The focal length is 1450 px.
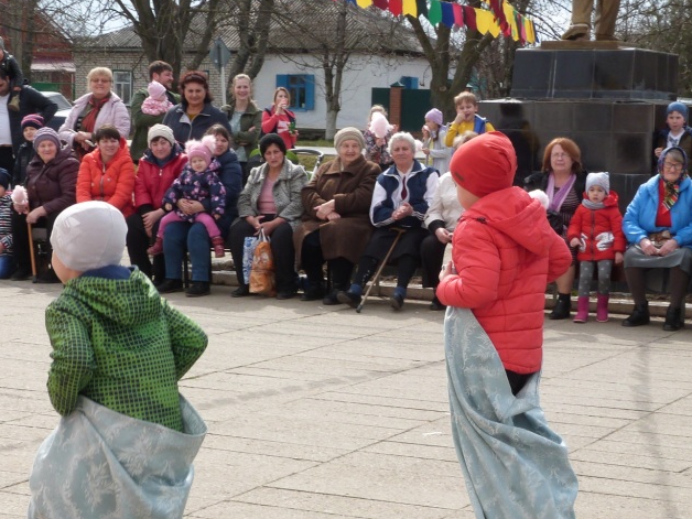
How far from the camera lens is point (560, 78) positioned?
48.1 ft

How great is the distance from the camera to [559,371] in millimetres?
9668

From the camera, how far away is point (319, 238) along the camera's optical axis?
13157 millimetres

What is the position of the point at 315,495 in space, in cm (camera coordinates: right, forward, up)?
(-13, 634, -103)

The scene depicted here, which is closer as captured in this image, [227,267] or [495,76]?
[227,267]

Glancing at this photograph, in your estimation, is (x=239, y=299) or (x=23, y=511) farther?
(x=239, y=299)

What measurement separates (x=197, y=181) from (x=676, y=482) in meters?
7.71

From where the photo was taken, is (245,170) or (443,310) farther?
(245,170)

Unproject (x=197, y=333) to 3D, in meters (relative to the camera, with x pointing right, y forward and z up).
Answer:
(-0.46, 4.52, -0.23)

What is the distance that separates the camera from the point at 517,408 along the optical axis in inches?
204

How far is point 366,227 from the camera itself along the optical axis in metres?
13.1

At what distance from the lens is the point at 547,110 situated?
14364 millimetres

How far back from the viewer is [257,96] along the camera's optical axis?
223 ft

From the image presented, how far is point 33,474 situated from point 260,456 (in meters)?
2.83

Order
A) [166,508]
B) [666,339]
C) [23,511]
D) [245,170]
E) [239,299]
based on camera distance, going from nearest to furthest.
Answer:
[166,508] → [23,511] → [666,339] → [239,299] → [245,170]

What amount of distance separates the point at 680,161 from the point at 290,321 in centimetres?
350

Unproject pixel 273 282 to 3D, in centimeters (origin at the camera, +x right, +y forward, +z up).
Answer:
(-67, 1343, -21)

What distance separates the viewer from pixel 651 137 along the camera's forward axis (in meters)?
13.9

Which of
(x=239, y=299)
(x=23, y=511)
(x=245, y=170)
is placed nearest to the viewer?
(x=23, y=511)

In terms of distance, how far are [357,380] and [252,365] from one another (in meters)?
0.86

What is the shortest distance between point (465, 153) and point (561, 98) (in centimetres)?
952

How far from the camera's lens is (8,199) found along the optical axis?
14.7 meters

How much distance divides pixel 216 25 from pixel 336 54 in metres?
18.3
